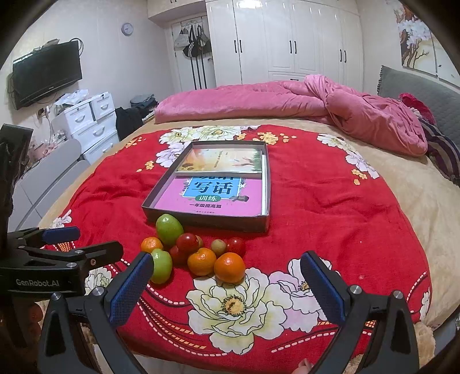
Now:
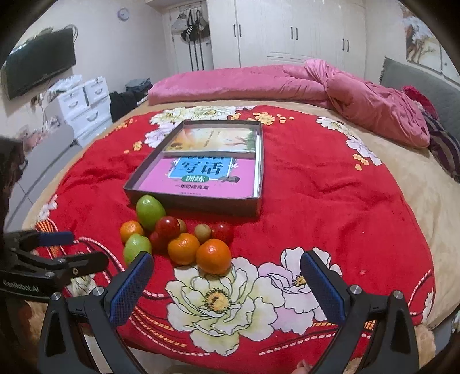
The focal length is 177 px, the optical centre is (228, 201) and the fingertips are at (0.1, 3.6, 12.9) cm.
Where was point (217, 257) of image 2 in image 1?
[232, 268]
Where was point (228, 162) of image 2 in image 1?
[237, 182]
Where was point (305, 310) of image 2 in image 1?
[310, 311]
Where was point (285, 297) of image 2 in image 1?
[292, 300]
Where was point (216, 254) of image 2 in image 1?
[232, 265]
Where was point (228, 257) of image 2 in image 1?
[242, 268]
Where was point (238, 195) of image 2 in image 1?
[248, 213]
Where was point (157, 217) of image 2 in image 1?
[177, 234]
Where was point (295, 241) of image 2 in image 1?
[301, 252]
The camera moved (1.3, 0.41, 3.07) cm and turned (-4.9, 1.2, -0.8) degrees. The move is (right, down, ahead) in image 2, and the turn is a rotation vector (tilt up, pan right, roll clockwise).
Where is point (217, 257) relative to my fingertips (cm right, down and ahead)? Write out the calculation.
Same point in image 1: (232, 268)
Lens distortion: too large to triangulate
Estimated depth ≈ 18.6 cm
Right of the camera ≈ -1.2 cm
Down from the camera ≈ 6.1 cm
Offset = (right, down, depth) − fingertips = (-1.2, 6.1, 18.6) − (0.1, 3.6, 12.9) = (-1.3, 2.5, 5.7) cm
Would closing now pinch that exact spot? no
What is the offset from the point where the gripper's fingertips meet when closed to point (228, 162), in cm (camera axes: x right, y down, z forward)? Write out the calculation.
Same point in image 1: (237, 182)
Lens distortion: small
With the camera's turn undone = (237, 182) rotated by (4.9, -1.2, 0.8) degrees = (234, 167)
Parallax in x = 234 − 228 = 6 px, too small to triangulate
Estimated depth ≈ 34.2 cm
Right of the camera = (x − centre x) × depth ÷ focal length = (228 − 228) × 34.2 ÷ 177 = 0.0 cm
Down from the camera = (y − centre y) × depth ÷ focal length = (162 − 201) × 34.2 ÷ 177 = -7.5 cm
Offset = (right, down, depth) − fingertips = (0.0, -7.5, 34.2) − (0.1, 3.6, 12.9) = (-0.1, -11.1, 21.3) cm
Would closing now pinch that exact spot? no
